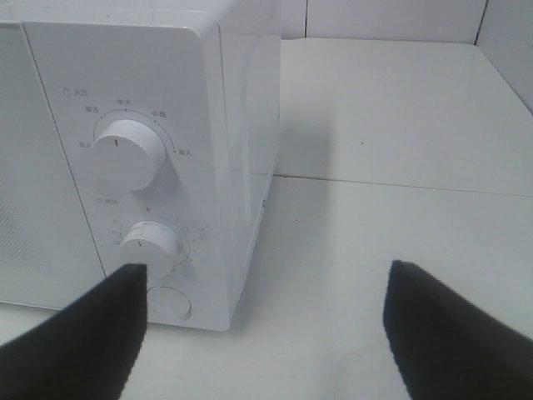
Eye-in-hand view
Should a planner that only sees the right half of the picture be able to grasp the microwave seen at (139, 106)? no
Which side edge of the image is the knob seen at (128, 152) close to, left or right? left
